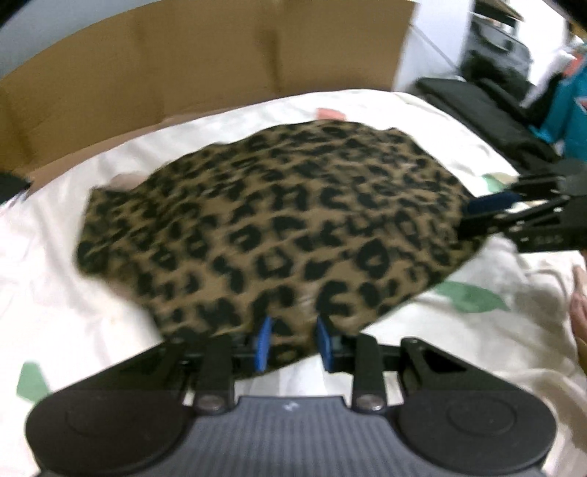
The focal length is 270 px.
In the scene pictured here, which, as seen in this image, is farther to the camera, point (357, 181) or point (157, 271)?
point (357, 181)

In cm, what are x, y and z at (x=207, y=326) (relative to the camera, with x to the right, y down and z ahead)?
(-5.0, 4.1, 15.4)

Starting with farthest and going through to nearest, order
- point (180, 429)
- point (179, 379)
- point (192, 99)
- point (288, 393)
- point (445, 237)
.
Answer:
point (192, 99)
point (445, 237)
point (288, 393)
point (179, 379)
point (180, 429)

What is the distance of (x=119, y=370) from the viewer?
0.07 metres

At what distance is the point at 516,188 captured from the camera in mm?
160

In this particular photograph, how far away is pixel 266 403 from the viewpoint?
5.9 centimetres

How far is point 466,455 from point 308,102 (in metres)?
0.43

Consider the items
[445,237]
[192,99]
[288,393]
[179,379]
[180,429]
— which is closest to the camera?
[180,429]

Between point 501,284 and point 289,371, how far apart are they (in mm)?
195

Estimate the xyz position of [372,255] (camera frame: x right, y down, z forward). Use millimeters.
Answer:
(55, -2, 176)

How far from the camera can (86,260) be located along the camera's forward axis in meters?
0.18

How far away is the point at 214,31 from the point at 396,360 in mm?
461

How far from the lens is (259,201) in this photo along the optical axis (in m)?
0.19

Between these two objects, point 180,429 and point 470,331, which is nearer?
point 180,429

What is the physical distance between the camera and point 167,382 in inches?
2.63

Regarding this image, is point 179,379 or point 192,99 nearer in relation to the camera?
point 179,379

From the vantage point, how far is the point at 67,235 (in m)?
0.21

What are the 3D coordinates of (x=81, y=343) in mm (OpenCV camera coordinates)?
(-161, 66, 155)

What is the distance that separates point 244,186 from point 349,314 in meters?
0.12

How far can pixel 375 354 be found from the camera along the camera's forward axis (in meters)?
0.08

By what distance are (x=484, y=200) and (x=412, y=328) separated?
126 mm

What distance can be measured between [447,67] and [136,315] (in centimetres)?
69.1

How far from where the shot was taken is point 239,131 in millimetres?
311
